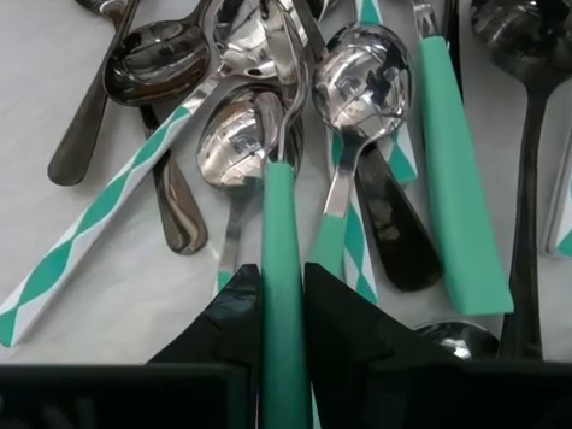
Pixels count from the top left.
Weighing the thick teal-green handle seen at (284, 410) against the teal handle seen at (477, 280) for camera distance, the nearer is the thick teal-green handle.
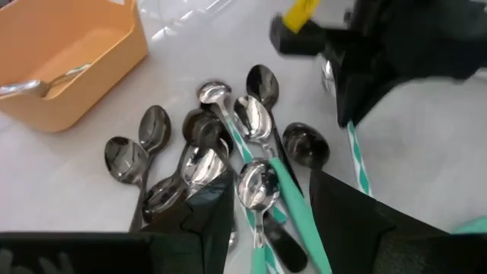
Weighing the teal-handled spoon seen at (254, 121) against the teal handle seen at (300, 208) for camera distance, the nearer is the teal handle.
